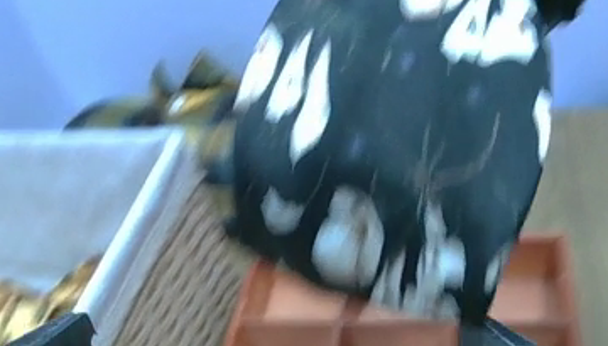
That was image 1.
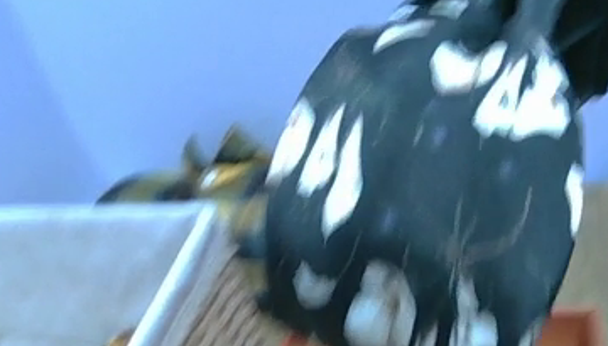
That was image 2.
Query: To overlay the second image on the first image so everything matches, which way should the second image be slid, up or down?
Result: up
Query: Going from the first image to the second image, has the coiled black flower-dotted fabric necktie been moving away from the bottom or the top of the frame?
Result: the top
